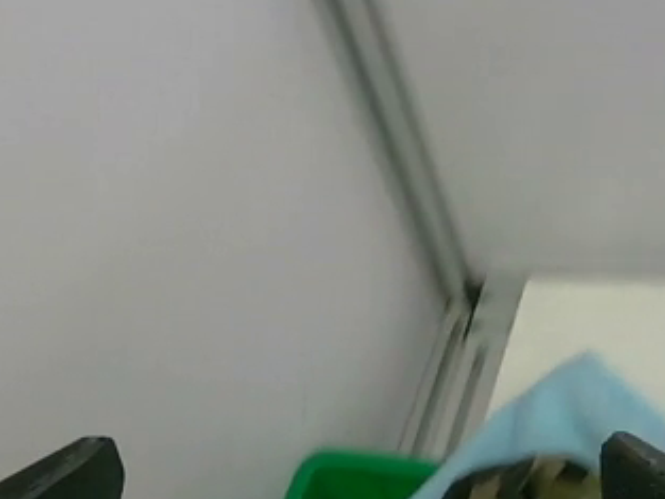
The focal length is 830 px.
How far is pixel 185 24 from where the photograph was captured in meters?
0.405

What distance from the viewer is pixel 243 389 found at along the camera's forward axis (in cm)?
44.3

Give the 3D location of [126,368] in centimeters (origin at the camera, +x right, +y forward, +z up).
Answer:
(-9.1, 36.6, -5.3)

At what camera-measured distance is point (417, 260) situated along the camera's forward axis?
63.1 centimetres

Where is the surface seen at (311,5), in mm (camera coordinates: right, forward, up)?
(-12, 500, 140)

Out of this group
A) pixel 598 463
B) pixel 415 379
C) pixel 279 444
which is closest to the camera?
pixel 598 463

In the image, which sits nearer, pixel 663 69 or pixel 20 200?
pixel 20 200

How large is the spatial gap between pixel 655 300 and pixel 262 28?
0.320 metres

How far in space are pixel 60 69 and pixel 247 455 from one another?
8.70 inches

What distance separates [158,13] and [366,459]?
0.265 m

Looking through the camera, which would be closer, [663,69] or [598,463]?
[598,463]

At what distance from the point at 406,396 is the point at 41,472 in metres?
0.509

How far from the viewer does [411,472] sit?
18.25 inches

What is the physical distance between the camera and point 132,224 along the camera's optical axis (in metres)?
0.373

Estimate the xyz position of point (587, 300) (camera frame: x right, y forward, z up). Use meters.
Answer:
(0.182, 0.589, -0.037)

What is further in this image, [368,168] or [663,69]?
[368,168]

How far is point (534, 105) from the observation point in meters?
0.540

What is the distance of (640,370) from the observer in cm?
53.0

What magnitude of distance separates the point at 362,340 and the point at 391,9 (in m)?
0.211

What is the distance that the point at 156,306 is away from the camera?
384 millimetres

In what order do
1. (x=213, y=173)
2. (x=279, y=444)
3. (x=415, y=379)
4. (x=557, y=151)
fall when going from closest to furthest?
(x=213, y=173) < (x=279, y=444) < (x=557, y=151) < (x=415, y=379)

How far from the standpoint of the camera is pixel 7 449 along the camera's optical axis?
310 millimetres

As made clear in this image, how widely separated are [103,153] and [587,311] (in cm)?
36.6
